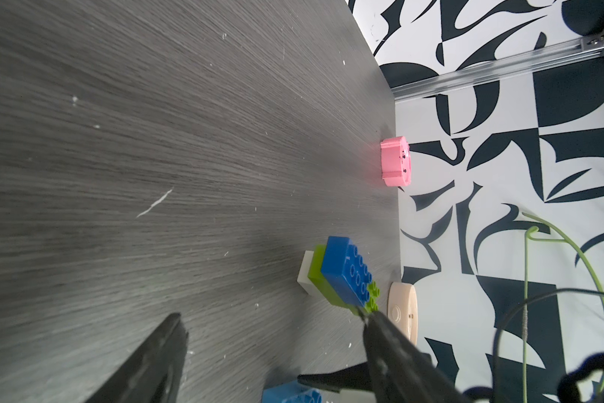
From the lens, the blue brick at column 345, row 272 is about 0.20 metres away.
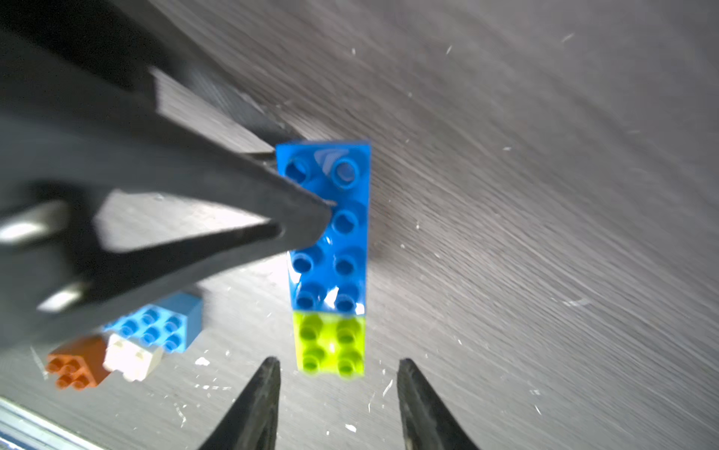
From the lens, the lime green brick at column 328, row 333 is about 0.11 metres away.
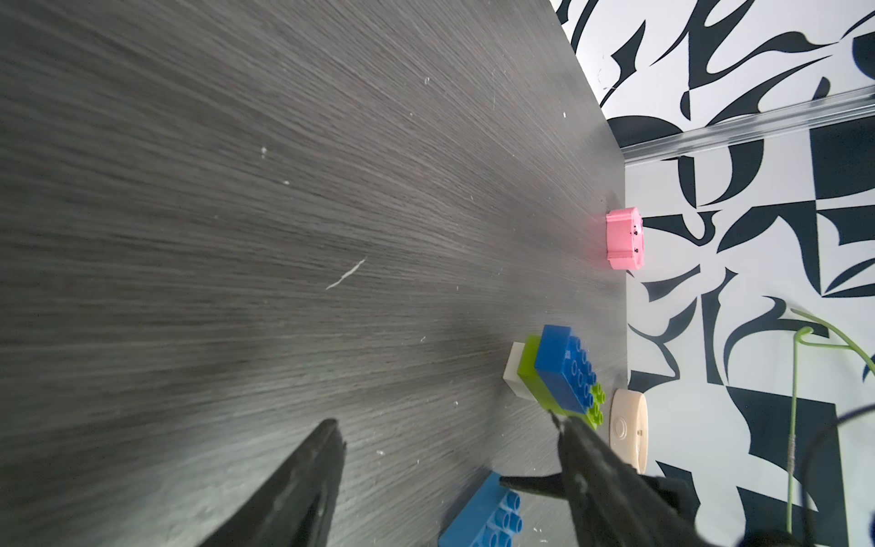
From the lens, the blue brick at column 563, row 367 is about 0.19 metres away.
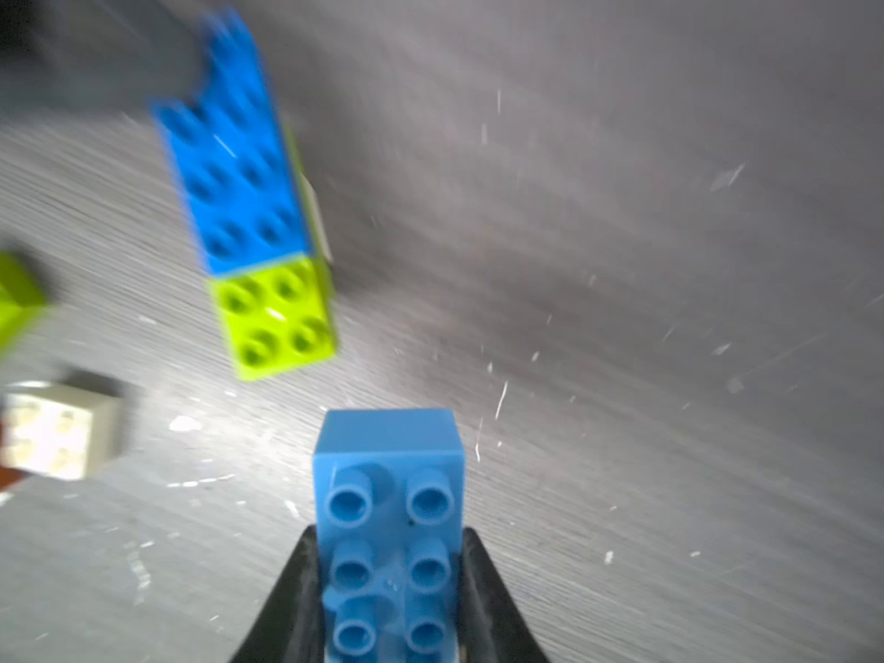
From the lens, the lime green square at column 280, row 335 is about 0.12 metres away.
